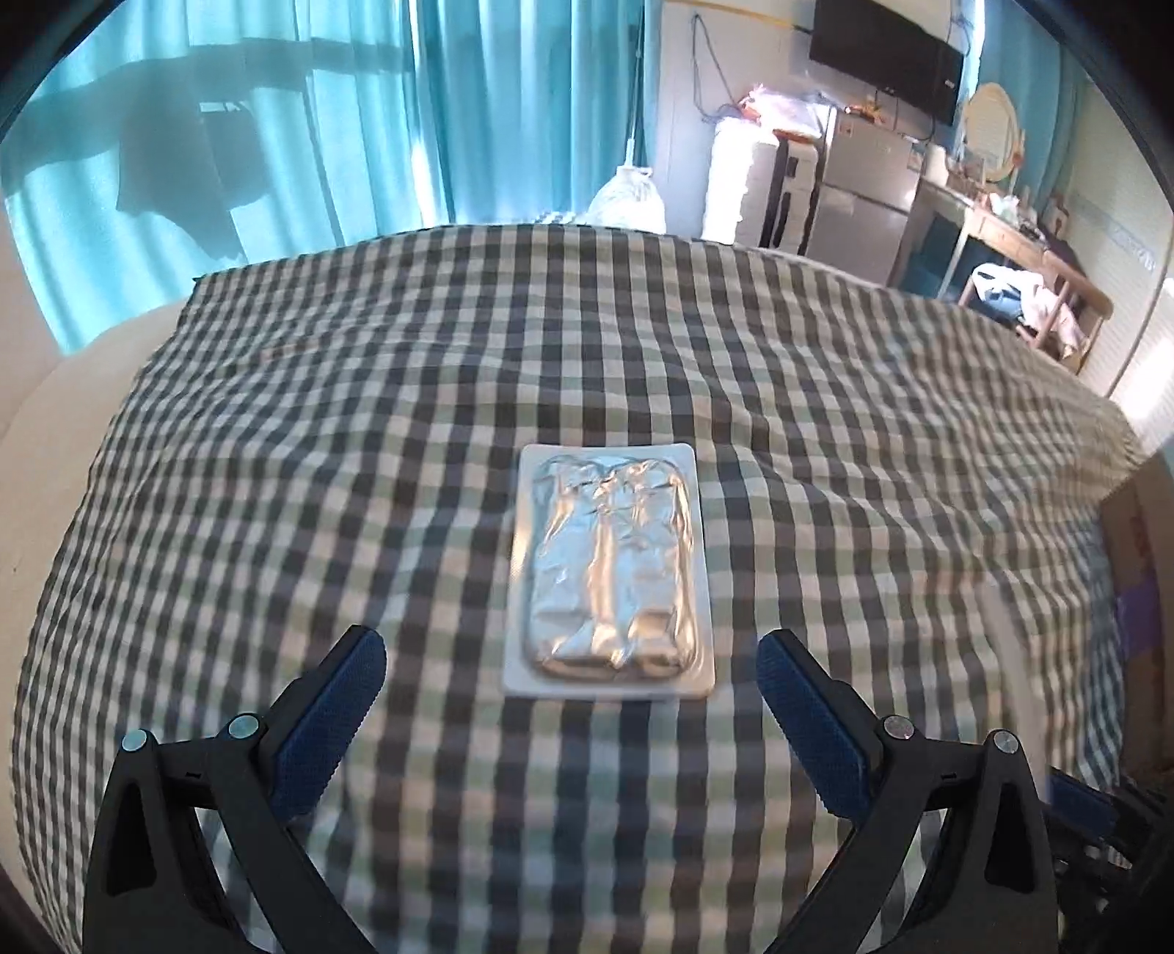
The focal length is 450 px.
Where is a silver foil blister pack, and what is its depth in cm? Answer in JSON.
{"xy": [609, 584], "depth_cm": 15.0}
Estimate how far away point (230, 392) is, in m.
0.204
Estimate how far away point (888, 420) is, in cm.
19.3
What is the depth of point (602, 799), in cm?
11.4
